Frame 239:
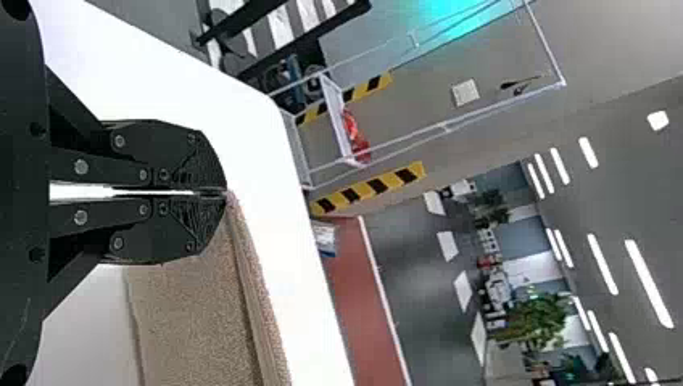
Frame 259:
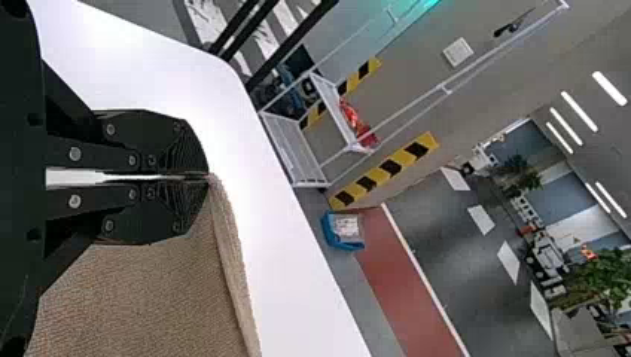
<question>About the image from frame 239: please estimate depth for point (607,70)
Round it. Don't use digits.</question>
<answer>one hundred seventy centimetres</answer>
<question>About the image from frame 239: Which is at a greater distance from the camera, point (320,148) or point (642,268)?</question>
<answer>point (642,268)</answer>
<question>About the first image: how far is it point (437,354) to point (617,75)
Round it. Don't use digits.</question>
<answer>three hundred thirty-five centimetres</answer>
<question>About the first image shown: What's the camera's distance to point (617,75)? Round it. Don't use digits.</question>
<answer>one hundred sixty-eight centimetres</answer>
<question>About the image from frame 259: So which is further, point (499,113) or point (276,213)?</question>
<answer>point (499,113)</answer>
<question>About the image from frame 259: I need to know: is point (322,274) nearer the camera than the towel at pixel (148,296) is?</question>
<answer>no</answer>
